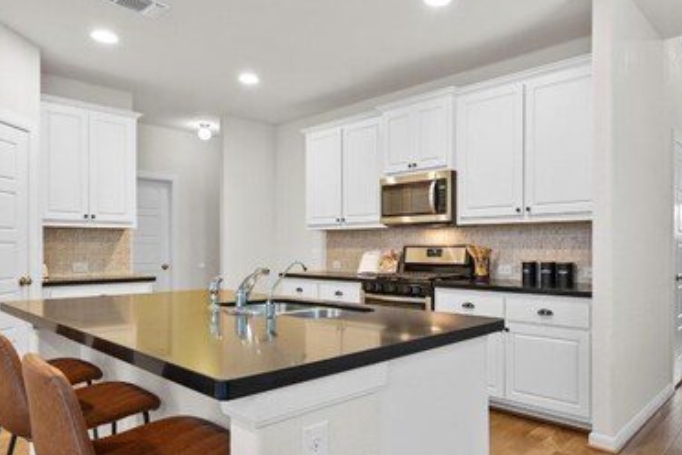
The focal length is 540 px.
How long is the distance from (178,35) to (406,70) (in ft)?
6.09

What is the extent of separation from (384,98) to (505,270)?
224 cm

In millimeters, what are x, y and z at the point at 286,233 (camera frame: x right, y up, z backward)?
(-635, -102, -6559)

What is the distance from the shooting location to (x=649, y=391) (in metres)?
3.49

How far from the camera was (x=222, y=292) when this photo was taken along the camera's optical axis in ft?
9.99

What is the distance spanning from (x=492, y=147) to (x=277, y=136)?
3.33 metres

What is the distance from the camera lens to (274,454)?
1.13 meters

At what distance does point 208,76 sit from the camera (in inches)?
197

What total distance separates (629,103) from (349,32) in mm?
1951

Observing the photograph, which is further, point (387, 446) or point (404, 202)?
point (404, 202)

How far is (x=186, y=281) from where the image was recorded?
7.03m

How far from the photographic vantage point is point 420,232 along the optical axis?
16.8 feet

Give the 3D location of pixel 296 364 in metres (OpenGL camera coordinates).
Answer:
(-0.10, -0.31, -1.18)

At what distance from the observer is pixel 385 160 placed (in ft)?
16.3

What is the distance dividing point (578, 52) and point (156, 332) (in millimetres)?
3683

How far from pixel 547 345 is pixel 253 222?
13.2ft

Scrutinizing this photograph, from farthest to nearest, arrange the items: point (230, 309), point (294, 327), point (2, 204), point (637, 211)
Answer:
point (2, 204), point (637, 211), point (230, 309), point (294, 327)

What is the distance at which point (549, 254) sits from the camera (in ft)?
13.6

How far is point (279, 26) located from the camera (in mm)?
3929

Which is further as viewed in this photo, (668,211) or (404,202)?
(404,202)

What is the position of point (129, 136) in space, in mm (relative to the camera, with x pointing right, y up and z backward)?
(-1973, 825, -5313)

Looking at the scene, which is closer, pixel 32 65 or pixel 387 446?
pixel 387 446

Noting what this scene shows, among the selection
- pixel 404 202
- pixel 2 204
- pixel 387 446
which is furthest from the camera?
pixel 404 202
